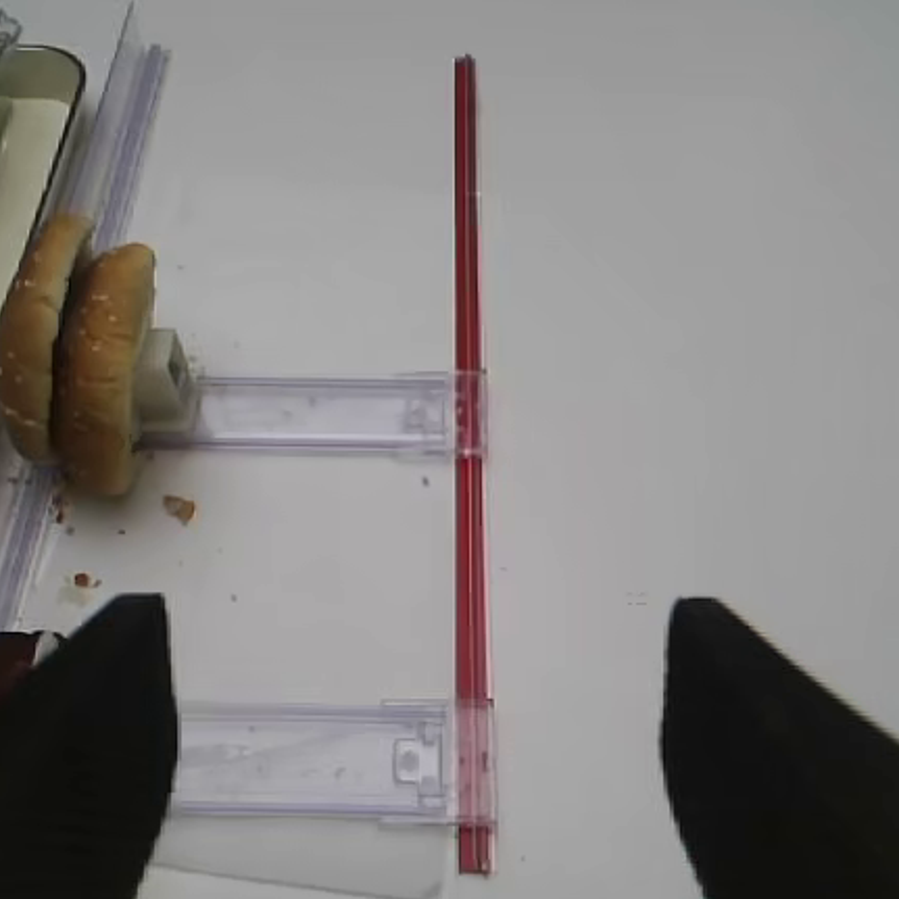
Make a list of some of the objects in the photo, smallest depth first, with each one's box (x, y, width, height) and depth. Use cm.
clear plastic rail: [171, 701, 325, 125]; 32.8 cm
red strip: [455, 56, 37, 818]; 36.4 cm

